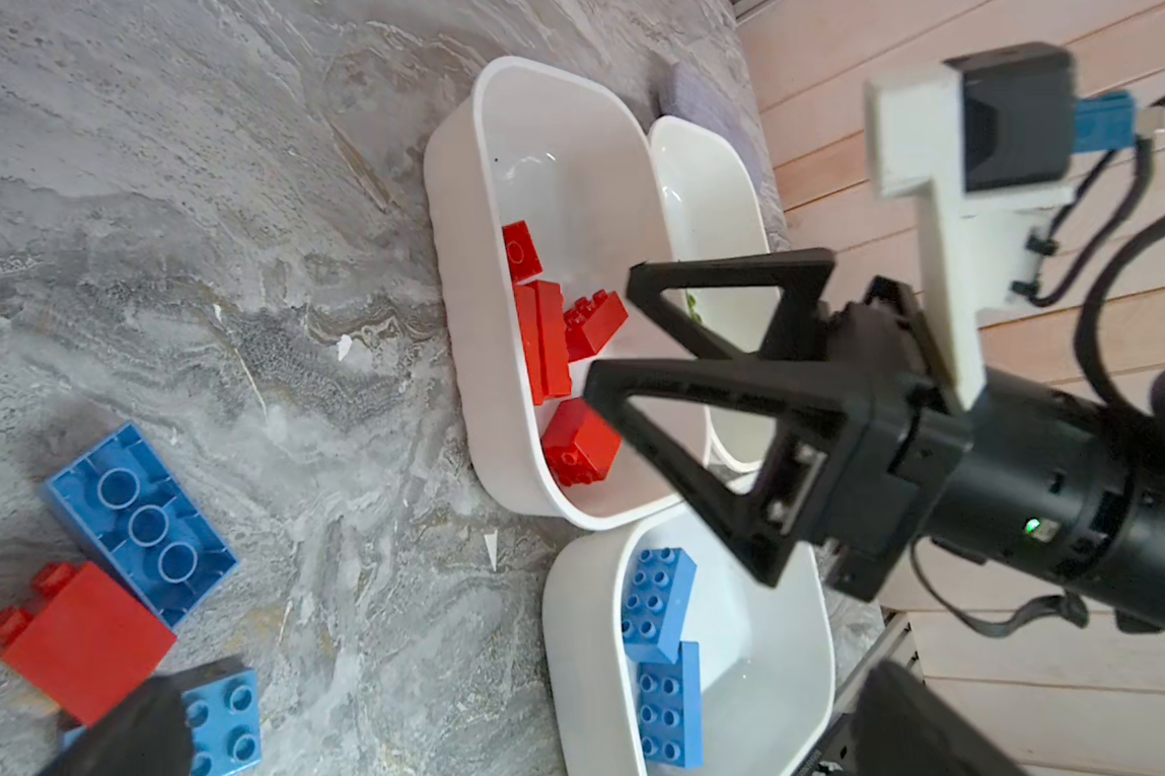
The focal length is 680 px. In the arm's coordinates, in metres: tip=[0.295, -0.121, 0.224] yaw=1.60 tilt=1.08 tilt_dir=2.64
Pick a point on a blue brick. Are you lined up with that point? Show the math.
Blue brick: pixel (117, 497)
Going straight down, the gripper lands at: (117, 668)
Offset right in the image ≈ -0.009 m
Offset up in the image ≈ 0.050 m
Image right, in the arm's axes = (cos(yaw), sin(yaw)) = (cos(1.60), sin(1.60)) = (-0.029, 1.000)
Image up, in the arm's axes = (-sin(yaw), cos(yaw)) = (-1.000, -0.029)
Move = offset right × image right + offset up × image up = -0.009 × (-0.029, 1.000) + 0.050 × (-1.000, -0.029) = (-0.050, -0.010) m
Target = tip + move = (0.295, -0.121) + (-0.050, -0.010) = (0.245, -0.131) m
Distance to move = √((-0.050)² + (-0.010)²) = 0.051 m
Lined up (within 0.02 m)? 0.051 ≥ 0.02, so no
